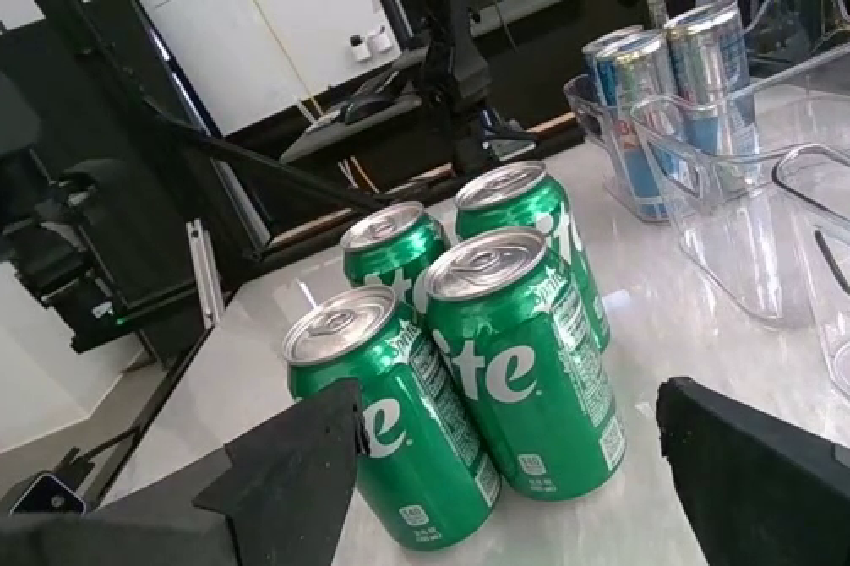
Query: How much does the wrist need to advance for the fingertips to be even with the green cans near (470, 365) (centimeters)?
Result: 10.2 cm
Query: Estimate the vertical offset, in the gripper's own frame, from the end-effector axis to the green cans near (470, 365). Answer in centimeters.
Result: 4.4 cm down
